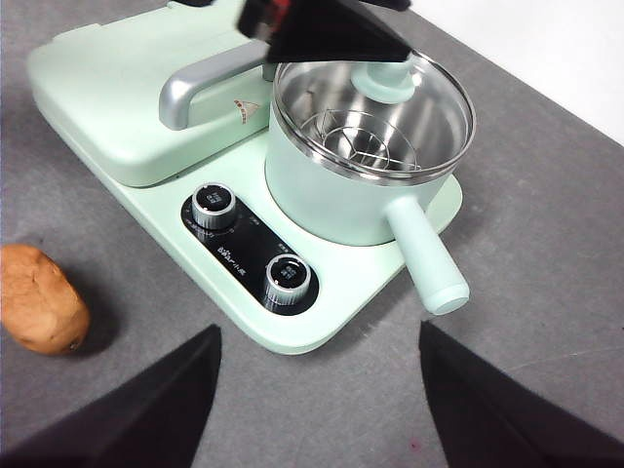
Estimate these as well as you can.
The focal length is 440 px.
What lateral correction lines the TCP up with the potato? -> Left 0.185 meters
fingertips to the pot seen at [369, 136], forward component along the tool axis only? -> 0.296 meters
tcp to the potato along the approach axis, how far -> 0.153 meters
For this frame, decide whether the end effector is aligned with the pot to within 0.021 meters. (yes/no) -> No
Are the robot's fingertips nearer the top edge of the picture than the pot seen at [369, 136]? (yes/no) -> No
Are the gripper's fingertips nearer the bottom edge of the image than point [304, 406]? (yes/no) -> No
